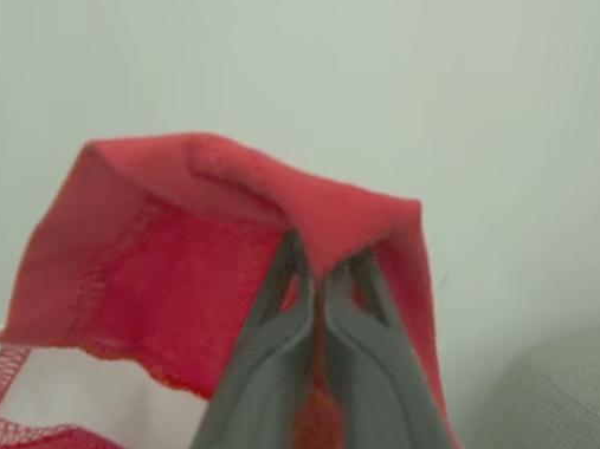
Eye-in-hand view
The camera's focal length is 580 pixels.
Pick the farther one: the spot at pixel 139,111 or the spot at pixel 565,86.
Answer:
spot at pixel 565,86
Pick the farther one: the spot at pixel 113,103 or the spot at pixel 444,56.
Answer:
spot at pixel 444,56
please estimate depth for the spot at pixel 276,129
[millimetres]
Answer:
581
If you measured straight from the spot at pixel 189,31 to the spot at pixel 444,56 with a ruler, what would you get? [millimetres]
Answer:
278
